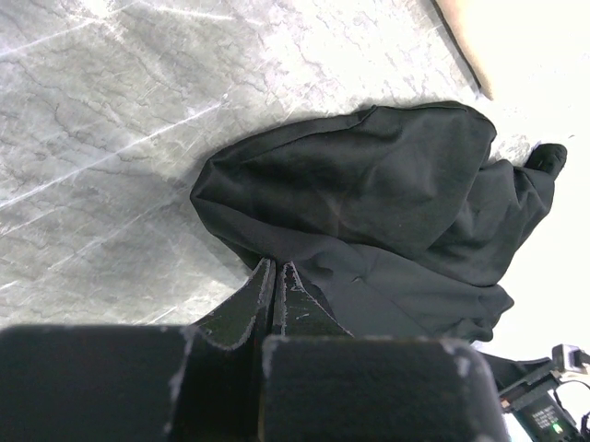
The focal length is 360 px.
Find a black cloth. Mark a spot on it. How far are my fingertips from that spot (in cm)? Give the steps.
Where the fingertips would meet: at (279, 266), depth ≈ 14.9 cm
Black cloth: at (388, 207), depth ≈ 28.4 cm
Forward = object depth - fingertip depth = 28.4 - 14.9 = 13.5 cm
Right of the fingertips ≈ 8.0 cm
Down from the fingertips ≈ -3.0 cm
Total distance = √(forward² + right² + down²) = √(13.5² + 8.0² + (-3.0)²) = 16.0 cm
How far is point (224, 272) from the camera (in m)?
0.241
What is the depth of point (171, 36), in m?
0.159
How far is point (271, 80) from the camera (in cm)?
19.5
